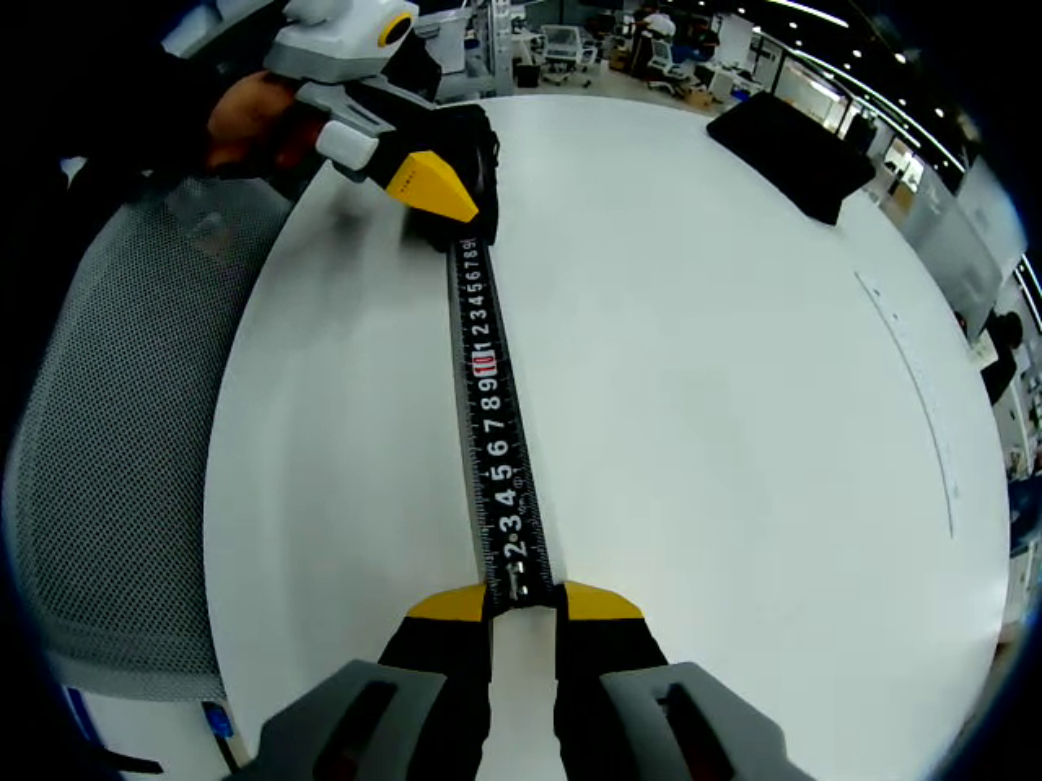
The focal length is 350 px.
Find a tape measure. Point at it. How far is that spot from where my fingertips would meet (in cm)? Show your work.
Where the fingertips would meet: at (535, 569), depth ≈ 12.5 cm
Tape measure: at (500, 484), depth ≈ 11.9 cm
Forward = object depth - fingertip depth = 11.9 - 12.5 = -0.6 cm
Right of the fingertips ≈ -1.3 cm
Down from the fingertips ≈ -3.7 cm
Distance = √(forward² + right² + down²) = √((-0.6)² + (-1.3)² + (-3.7)²) = 4.0 cm
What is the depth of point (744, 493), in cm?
13.6
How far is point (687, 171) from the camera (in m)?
0.26
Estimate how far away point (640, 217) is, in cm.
21.6
